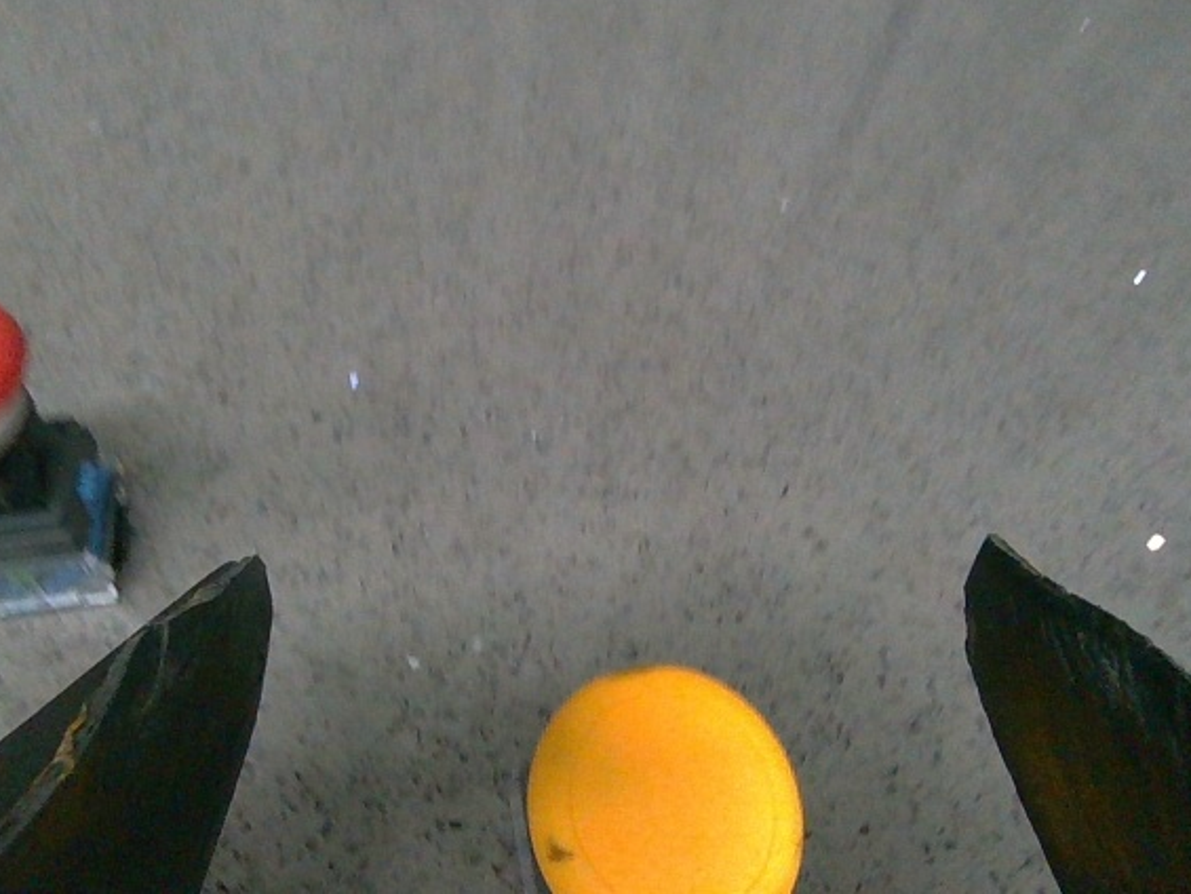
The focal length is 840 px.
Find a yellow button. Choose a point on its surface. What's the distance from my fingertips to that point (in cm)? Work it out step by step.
Where the fingertips would meet: pixel (611, 553), depth ≈ 10.2 cm
Yellow button: pixel (660, 783), depth ≈ 11.6 cm
Forward = object depth - fingertip depth = 11.6 - 10.2 = 1.4 cm
Right of the fingertips ≈ 0.8 cm
Down from the fingertips ≈ 3.5 cm
Straight-line distance = √(forward² + right² + down²) = √(1.4² + 0.8² + 3.5²) = 3.9 cm
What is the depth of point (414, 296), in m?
0.27
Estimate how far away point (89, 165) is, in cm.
29.1
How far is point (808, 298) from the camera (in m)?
0.29
